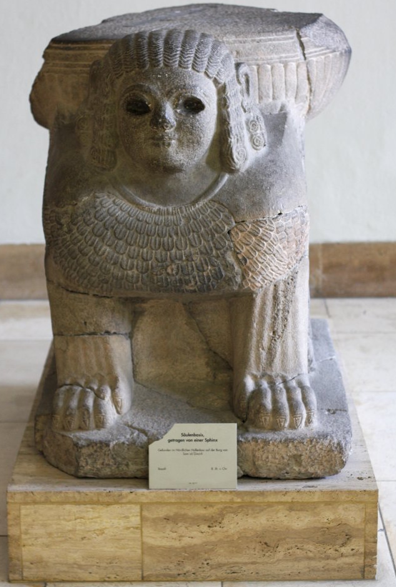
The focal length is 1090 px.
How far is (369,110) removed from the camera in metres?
4.41

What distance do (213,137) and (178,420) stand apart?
70 cm

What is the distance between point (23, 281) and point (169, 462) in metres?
2.16

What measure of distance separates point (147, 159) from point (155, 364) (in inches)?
24.4

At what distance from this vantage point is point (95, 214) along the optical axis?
2.56 meters

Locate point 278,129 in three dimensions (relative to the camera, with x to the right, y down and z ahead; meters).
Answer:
(0.20, -0.40, 2.66)

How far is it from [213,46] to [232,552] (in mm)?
1213

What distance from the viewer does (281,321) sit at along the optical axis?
267 cm

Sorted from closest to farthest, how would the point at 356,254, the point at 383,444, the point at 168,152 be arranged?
the point at 168,152 < the point at 383,444 < the point at 356,254

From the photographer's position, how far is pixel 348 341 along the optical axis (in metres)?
4.15

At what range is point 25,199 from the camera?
4537 millimetres

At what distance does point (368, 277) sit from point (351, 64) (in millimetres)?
879

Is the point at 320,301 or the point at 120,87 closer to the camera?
the point at 120,87

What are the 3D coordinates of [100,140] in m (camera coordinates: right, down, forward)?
(-0.23, -0.36, 2.58)

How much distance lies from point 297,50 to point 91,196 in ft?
2.10

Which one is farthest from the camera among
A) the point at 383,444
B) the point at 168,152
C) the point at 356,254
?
the point at 356,254

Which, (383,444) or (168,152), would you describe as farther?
(383,444)

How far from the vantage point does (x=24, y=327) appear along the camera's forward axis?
433 centimetres

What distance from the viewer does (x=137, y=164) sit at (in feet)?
8.42

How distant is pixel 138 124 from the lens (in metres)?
2.51

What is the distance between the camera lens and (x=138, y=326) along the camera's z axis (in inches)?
112

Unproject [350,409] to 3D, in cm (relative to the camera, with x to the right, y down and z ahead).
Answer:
(43, 32, 303)

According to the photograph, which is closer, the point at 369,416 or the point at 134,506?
the point at 134,506
